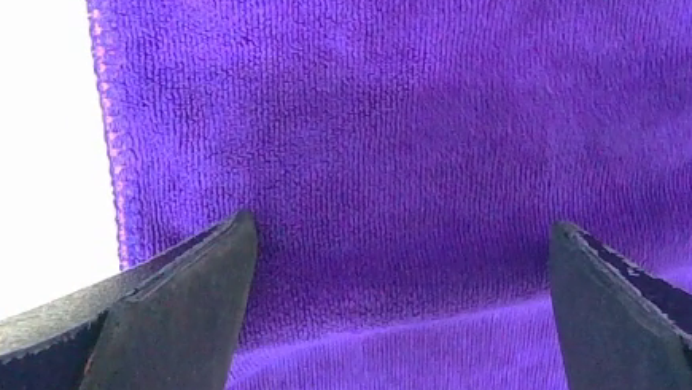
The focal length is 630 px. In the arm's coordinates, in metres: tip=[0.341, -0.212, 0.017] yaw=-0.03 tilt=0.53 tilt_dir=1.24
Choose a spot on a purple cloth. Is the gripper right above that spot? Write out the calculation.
Purple cloth: pixel (422, 18)
Spot straight below the gripper: (397, 231)
Offset right in the picture ~ 0.006 m
Offset up in the picture ~ 0.050 m
Picture right, in the arm's axes = (cos(yaw), sin(yaw)) = (cos(-0.03), sin(-0.03)) = (1.000, -0.030)
Picture up, in the arm's axes = (-sin(yaw), cos(yaw)) = (0.030, 1.000)
Move = offset right * picture right + offset up * picture up = 0.006 * (1.000, -0.030) + 0.050 * (0.030, 1.000) = (0.007, 0.050) m
Target = tip + move = (0.341, -0.212) + (0.007, 0.050) = (0.348, -0.162) m
Distance to move = sqrt(0.007**2 + 0.050**2) = 0.050 m
Lined up (within 0.02 m)? 0.050 >= 0.02, so no
